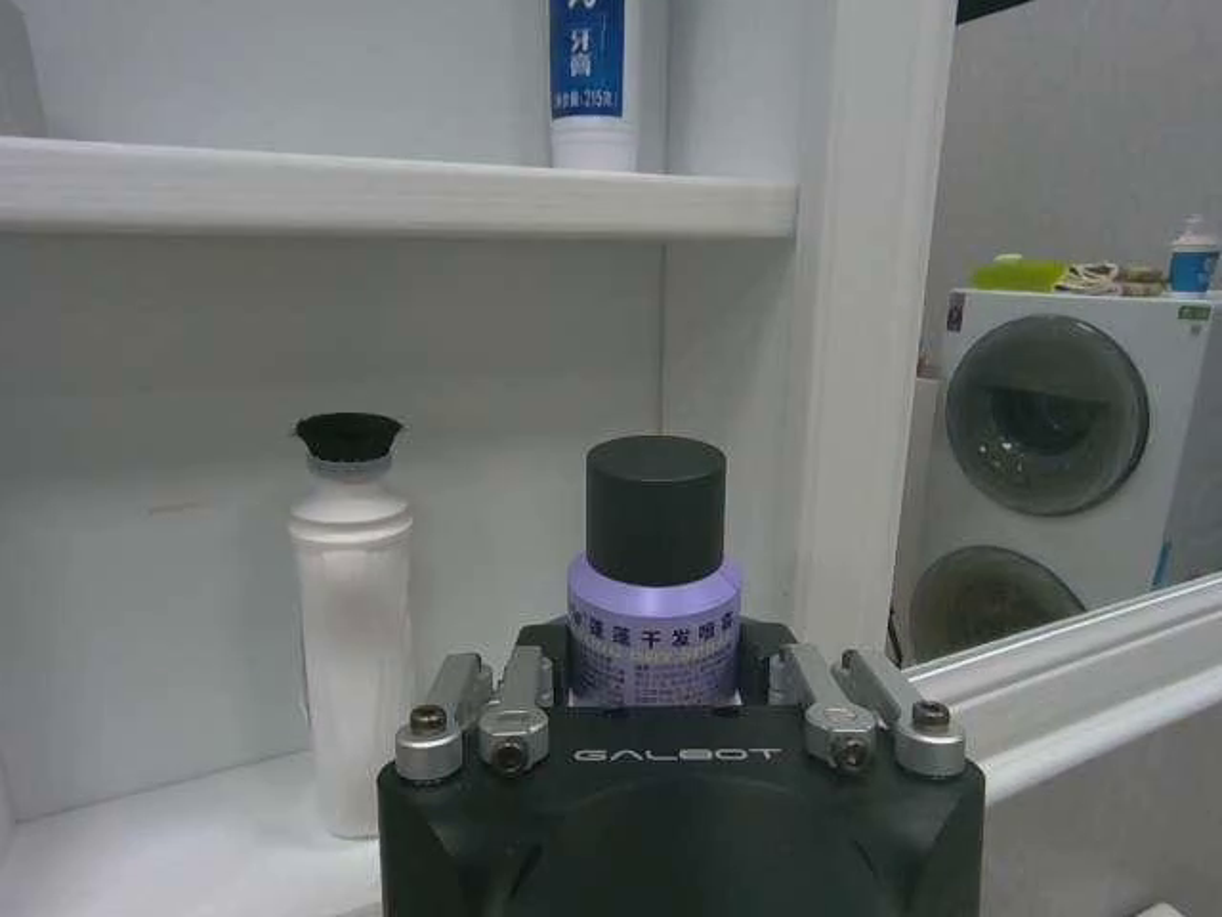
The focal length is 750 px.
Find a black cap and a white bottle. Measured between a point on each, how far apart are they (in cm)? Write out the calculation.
Black cap: at (337, 438), depth ≈ 24.8 cm
White bottle: at (350, 530), depth ≈ 24.7 cm
Difference across the image ≈ 3.1 cm
Depth difference = 24.8 - 24.7 = 0.1 cm
Total distance = √(difference across the image² + depth difference²) = √(3.1² + 0.1²) = 3.1 cm
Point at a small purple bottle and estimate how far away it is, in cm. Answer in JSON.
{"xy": [655, 593], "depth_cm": 17.9}
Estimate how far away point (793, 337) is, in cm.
24.5
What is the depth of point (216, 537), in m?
0.261
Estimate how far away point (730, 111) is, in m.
0.258
